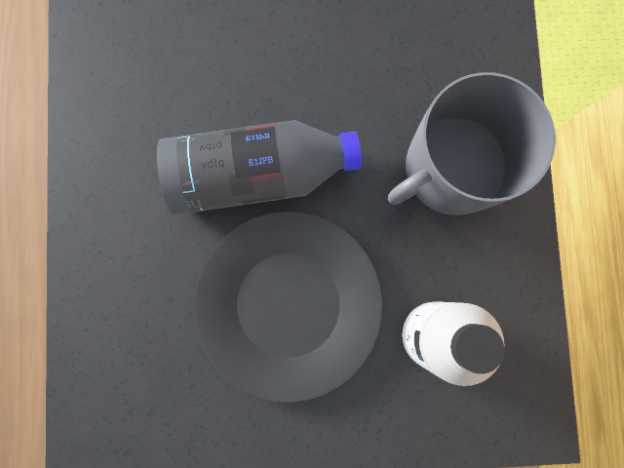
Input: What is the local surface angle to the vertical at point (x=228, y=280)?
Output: About 65°.
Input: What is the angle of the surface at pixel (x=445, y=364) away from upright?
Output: About 33°.
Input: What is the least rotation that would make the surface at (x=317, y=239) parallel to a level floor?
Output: About 20°.
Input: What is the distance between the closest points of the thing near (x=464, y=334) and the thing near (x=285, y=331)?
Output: About 21 millimetres.
